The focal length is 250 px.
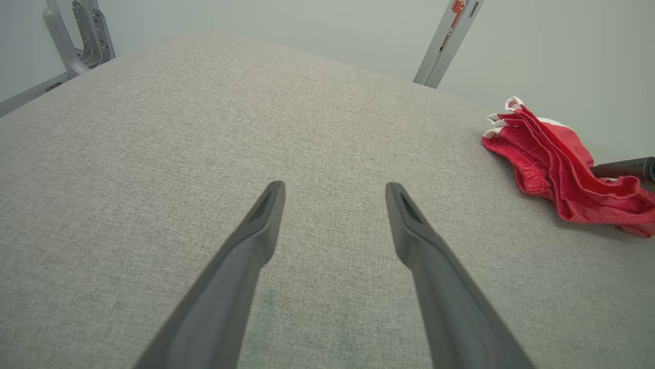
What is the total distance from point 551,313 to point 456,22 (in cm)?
69.4

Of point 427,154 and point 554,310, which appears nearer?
point 554,310

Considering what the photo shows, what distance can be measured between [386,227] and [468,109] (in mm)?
302

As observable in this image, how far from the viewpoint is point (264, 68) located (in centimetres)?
33.2

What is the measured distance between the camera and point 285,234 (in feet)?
0.568

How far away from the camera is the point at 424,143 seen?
0.913 ft

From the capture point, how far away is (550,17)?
1.933 ft

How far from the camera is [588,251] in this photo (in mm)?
220

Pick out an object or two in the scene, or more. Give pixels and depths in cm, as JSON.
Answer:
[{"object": "garment", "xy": [558, 168], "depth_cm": 23.1}]

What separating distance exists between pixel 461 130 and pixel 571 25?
2.007 ft

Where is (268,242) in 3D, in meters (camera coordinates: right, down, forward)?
(-0.019, 0.022, 0.082)

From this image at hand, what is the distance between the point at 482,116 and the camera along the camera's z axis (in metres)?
0.383

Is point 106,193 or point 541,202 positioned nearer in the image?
point 106,193

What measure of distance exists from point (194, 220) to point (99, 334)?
0.245 ft

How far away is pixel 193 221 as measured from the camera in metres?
0.166

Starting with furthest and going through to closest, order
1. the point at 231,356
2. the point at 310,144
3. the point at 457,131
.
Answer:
the point at 457,131
the point at 310,144
the point at 231,356

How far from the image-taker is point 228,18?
0.694 metres

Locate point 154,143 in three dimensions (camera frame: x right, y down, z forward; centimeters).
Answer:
(-14.1, -2.7, 20.2)
